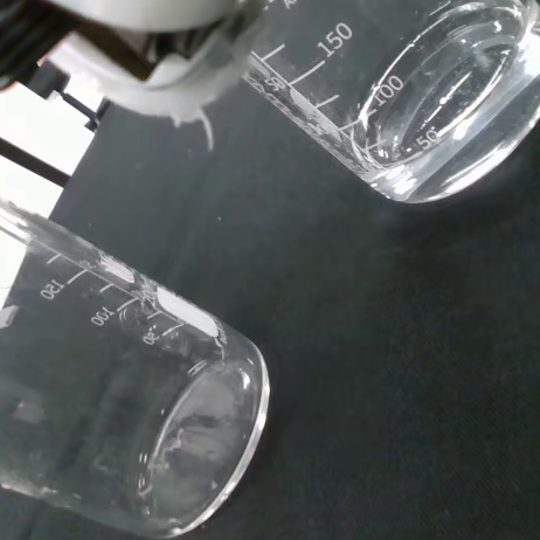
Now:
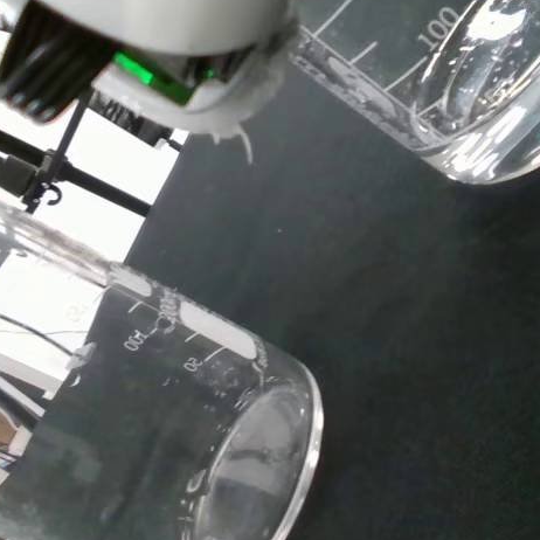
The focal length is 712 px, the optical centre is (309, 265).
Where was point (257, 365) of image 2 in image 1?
[219, 341]
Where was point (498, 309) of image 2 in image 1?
[417, 305]
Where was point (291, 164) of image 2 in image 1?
[228, 156]
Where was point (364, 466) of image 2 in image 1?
[305, 425]
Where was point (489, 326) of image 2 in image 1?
[409, 318]
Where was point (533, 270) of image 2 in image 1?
[444, 277]
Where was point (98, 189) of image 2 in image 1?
[2, 150]
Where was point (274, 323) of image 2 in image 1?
[217, 303]
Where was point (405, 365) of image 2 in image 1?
[340, 345]
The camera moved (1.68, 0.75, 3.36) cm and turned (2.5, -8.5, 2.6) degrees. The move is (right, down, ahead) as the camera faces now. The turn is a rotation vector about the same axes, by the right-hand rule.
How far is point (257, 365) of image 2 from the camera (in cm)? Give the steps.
Same point in image 1: (219, 341)
Lens distortion: small
With the camera's turn undone = (219, 341) rotated by (-2.5, 8.5, -2.6) degrees = (329, 374)
Disparity in x = 329 - 257 = 72 px
Pixels from centre = 329 - 309 = 20 px
Depth = (focal length * move right - pixels from centre * move ahead) / disparity = (712 * 1.68 - 20 * 3.36) / 72 = (1196.16 - 67.2) / 72 = 1128.96 / 72 = 15.7 cm
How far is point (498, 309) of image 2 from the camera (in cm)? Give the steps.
Same point in image 1: (417, 305)
Lens distortion: small
With the camera's turn undone = (417, 305) rotated by (-2.5, 8.5, -2.6) degrees = (531, 331)
Disparity in x = 531 - 498 = 33 px
Pixels from centre = 531 - 309 = 222 px
Depth = (focal length * move right - pixels from centre * move ahead) / disparity = (712 * 1.68 - 222 * 3.36) / 33 = (1196.16 - 745.92) / 33 = 450.24 / 33 = 13.6 cm
